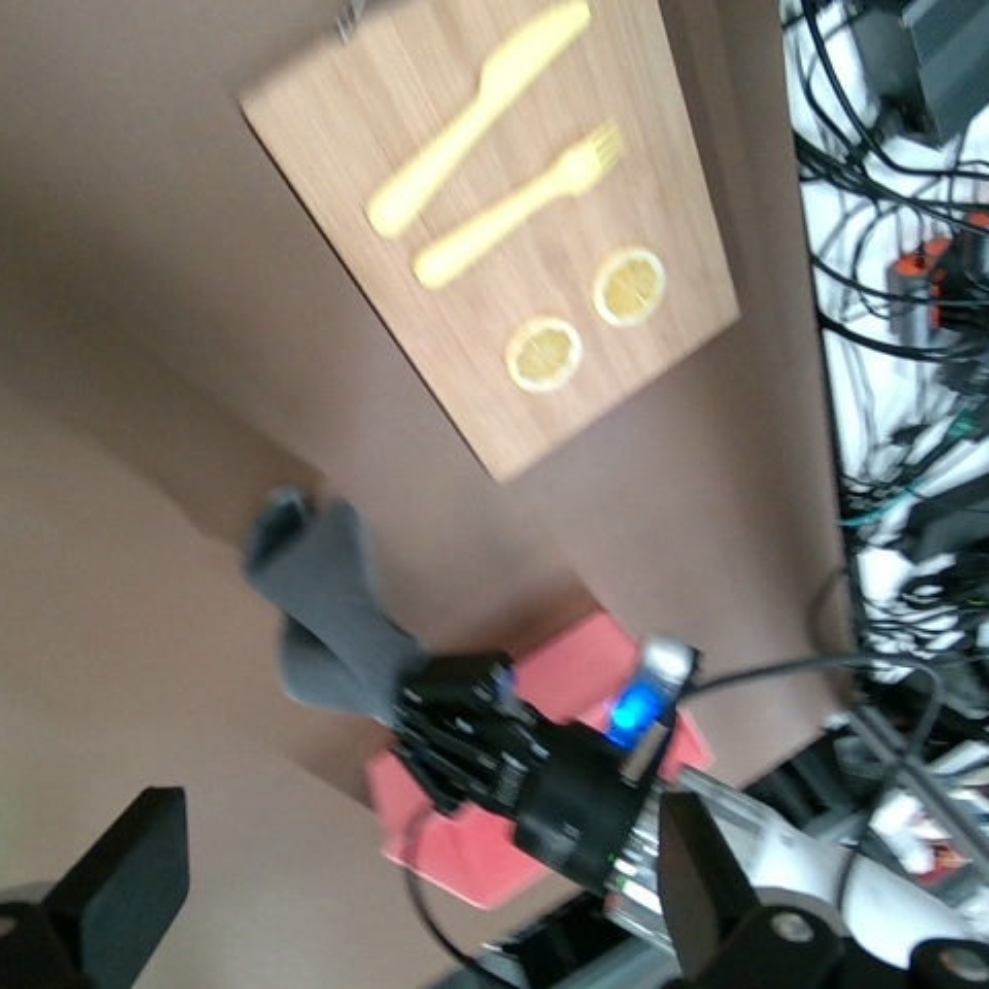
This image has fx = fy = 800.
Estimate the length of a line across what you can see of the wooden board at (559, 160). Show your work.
Real size ≈ 23.9 cm
Edges: (364, 293), (676, 81)
Size in the image = √((676 − 364)² + (293 − 81)²) = 377 px
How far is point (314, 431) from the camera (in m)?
0.56
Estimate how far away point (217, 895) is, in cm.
87.3
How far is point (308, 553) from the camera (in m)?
0.54
